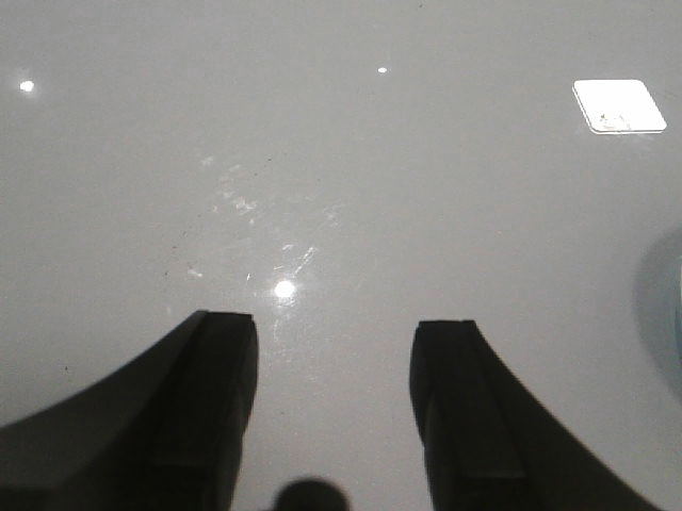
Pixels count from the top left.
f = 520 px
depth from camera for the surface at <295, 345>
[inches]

12.1 in, roughly.

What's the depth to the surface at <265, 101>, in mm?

It's 437 mm away.

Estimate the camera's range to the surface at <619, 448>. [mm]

The surface at <619, 448> sits about 274 mm away.

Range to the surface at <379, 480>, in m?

About 0.263 m.

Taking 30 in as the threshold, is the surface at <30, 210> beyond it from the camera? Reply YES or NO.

NO.

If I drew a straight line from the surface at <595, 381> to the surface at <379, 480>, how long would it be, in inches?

My estimate is 5.2 in.

